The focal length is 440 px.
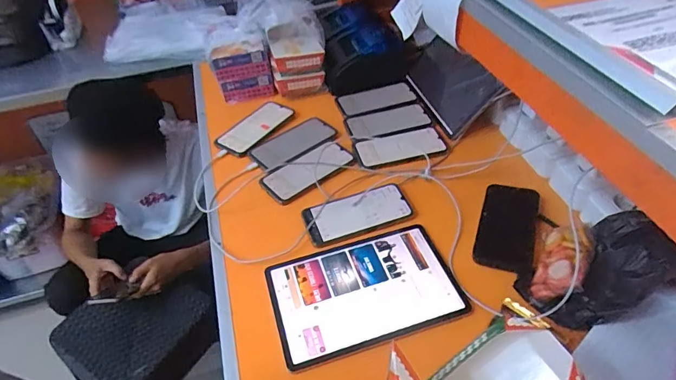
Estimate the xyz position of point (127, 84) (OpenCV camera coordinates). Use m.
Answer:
(-0.539, -0.270, 1.114)

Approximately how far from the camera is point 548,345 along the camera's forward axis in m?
0.39

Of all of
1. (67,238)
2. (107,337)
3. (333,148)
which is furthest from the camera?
(67,238)

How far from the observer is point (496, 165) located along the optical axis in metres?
0.71

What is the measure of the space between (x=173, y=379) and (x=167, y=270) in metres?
0.24

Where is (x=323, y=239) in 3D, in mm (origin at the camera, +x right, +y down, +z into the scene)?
(-23, 77, 676)

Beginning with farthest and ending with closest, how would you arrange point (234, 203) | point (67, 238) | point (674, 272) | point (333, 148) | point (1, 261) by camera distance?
point (1, 261)
point (67, 238)
point (333, 148)
point (234, 203)
point (674, 272)

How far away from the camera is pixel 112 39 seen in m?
1.06

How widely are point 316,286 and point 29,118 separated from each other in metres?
1.57

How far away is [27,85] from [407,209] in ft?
3.60

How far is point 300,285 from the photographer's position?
0.62 m

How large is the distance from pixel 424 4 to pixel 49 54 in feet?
3.39

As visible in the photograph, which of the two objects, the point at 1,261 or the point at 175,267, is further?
the point at 1,261

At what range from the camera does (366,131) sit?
2.803ft

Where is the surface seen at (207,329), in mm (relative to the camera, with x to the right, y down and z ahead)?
(-302, 324, 1010)

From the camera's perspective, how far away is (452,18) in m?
0.58

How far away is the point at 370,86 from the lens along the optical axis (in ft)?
3.14

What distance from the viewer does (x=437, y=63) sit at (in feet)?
2.99

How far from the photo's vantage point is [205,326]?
1.01 meters

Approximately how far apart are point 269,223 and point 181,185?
60.5 centimetres

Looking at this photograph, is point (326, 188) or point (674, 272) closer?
point (674, 272)

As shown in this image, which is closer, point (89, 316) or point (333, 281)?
point (333, 281)

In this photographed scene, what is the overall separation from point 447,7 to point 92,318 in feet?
3.21
